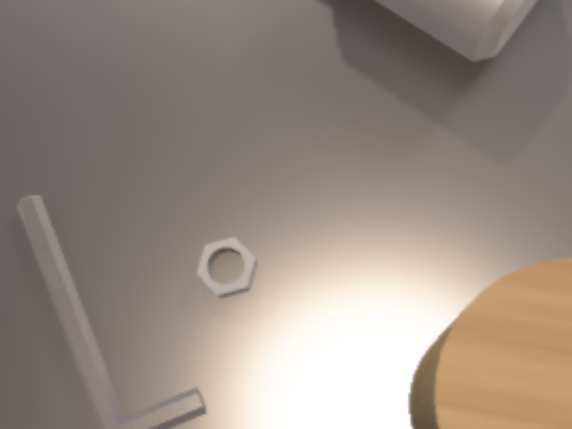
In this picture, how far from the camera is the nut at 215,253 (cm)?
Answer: 18 centimetres
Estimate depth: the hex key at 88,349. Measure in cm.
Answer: 18 centimetres
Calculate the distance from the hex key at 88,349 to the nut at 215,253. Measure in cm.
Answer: 3 centimetres
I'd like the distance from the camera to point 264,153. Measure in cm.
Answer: 19 centimetres
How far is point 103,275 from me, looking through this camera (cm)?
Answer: 18 centimetres
